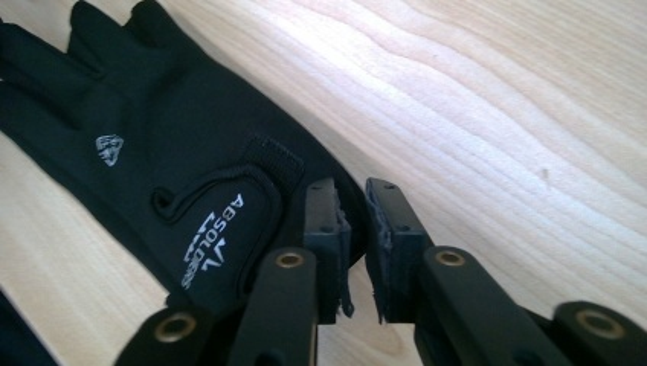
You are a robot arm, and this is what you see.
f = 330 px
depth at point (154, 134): 162mm
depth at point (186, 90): 164mm
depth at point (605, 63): 155mm
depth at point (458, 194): 153mm
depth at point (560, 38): 160mm
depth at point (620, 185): 145mm
